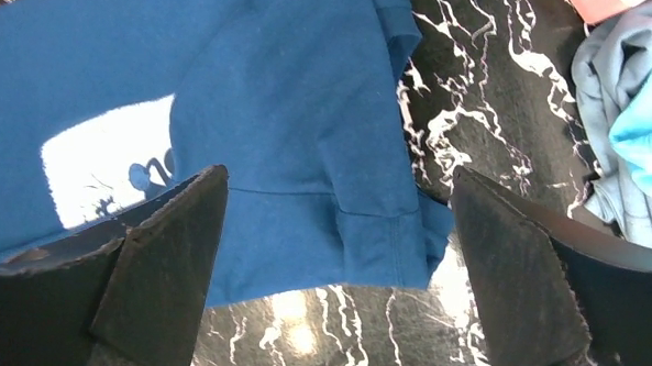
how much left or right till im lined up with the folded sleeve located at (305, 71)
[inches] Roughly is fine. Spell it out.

Left one inch

